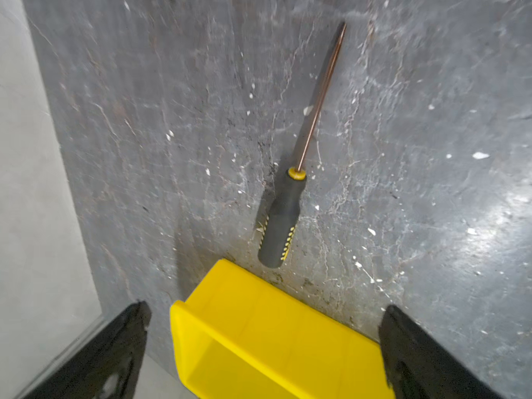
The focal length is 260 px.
Relative to my gripper, is the screwdriver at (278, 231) on the left or the right?
A. left B. right
=> B. right
If the end effector travels 0.2 meters straight along where it's pointed, does it stop short of the screwdriver?
A. No B. Yes
=> A. No
